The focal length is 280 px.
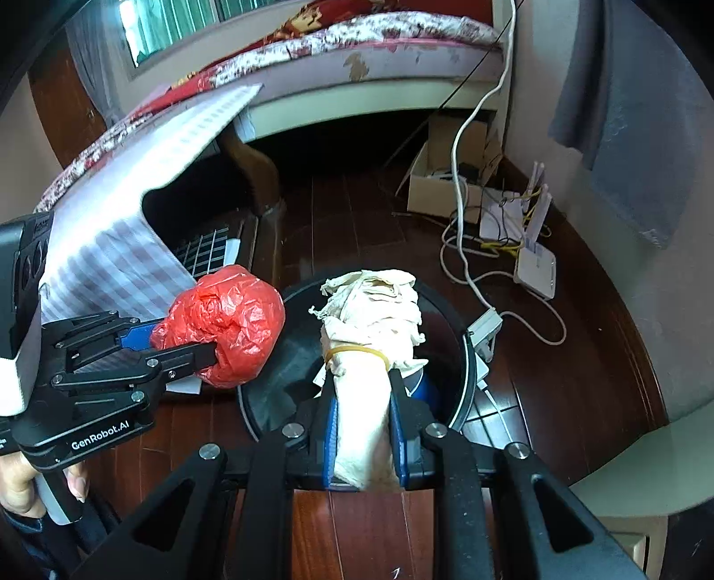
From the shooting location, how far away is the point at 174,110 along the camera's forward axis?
1.494 feet

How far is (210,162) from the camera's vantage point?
0.615 metres

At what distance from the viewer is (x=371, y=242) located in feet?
2.256

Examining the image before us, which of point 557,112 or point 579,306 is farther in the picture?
point 579,306

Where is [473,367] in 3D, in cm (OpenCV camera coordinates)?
(10.5, 5.6, 23.5)

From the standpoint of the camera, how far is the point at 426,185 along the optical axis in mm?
640

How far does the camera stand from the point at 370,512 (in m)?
0.359

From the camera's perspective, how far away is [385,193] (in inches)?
31.25

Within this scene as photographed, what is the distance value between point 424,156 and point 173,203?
2.625ft

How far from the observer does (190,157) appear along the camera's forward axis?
21.5 centimetres

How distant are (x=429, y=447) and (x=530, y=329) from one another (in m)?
0.538

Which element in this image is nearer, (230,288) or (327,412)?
(327,412)

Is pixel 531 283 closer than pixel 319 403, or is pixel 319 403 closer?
pixel 319 403

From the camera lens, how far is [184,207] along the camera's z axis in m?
0.689

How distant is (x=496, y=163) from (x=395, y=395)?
67.3cm

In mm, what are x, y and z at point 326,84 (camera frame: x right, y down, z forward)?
(-84, -561, 521)

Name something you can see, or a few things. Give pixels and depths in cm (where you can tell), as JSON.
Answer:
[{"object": "dark wooden floor", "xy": [366, 527], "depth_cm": 34.5}, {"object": "yellow rubber band", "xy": [343, 348]}, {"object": "white router", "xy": [536, 268], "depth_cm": 52.7}, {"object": "bag", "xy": [223, 326], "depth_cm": 13.8}]

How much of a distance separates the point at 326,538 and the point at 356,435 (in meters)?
0.430
